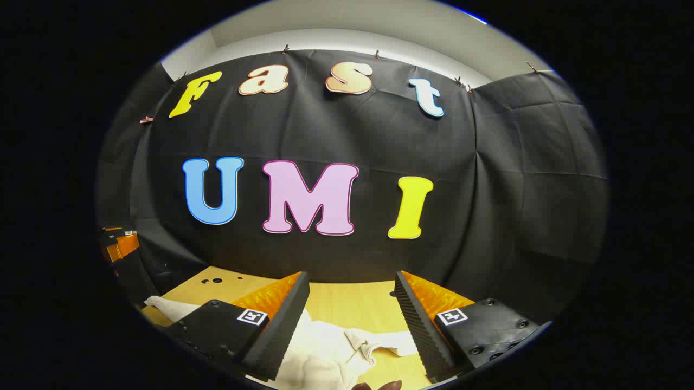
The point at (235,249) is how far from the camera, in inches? That's 24.7 in.
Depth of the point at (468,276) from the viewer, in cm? The point at (468,276) sits about 64.6 cm away.
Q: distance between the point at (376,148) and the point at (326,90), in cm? About 39.1 cm apart.
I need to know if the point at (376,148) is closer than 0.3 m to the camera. no
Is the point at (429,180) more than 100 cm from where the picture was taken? no
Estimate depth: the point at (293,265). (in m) Somewhere near 0.705 m.
